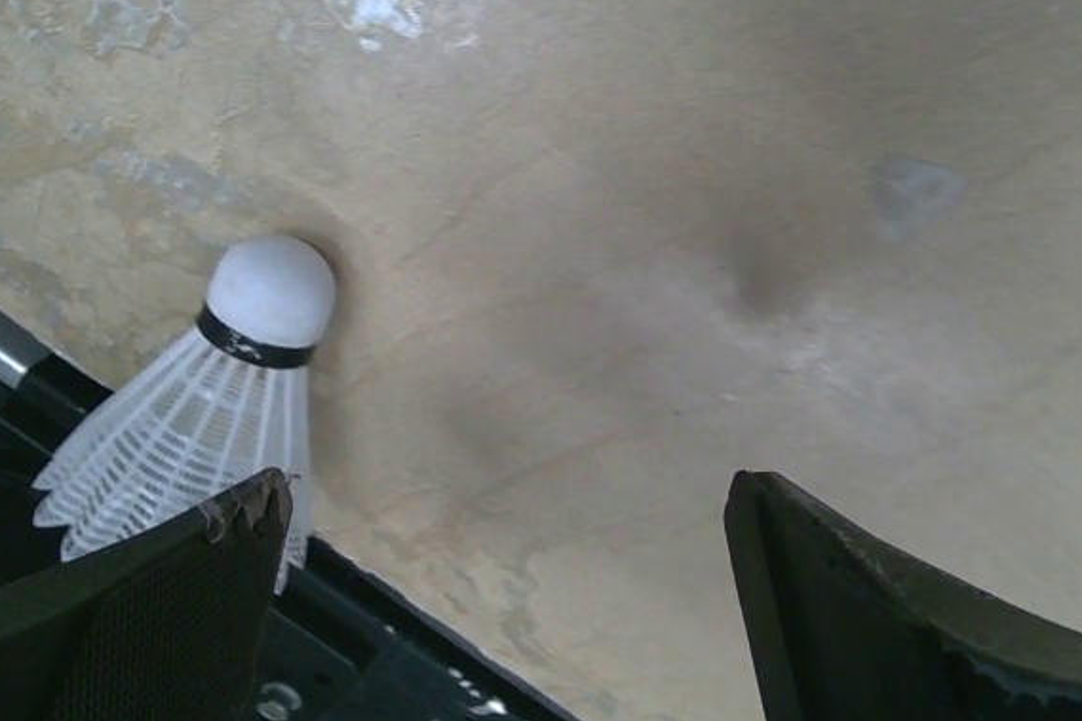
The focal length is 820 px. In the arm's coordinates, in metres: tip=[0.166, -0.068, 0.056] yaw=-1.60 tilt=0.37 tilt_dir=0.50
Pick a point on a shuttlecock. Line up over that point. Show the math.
Shuttlecock: at (206, 419)
Spot straight below the gripper: (575, 359)
Gap right in the picture ≈ -0.076 m
Gap up in the picture ≈ -0.006 m
Picture right, in the arm's axes = (cos(yaw), sin(yaw)) = (cos(-1.60), sin(-1.60)) = (-0.029, -1.000)
Picture up, in the arm's axes = (-sin(yaw), cos(yaw)) = (1.000, -0.029)
Move = gap right · picture right + gap up · picture up = -0.076 · (-0.029, -1.000) + (-0.006) · (1.000, -0.029) = (-0.004, 0.076) m
New position = tip + move = (0.166, -0.068) + (-0.004, 0.076) = (0.162, 0.008) m
Distance to move = √((-0.004)² + 0.076²) = 0.076 m
Lined up to begin with (within 0.02 m)? 0.076 ≥ 0.02, so no
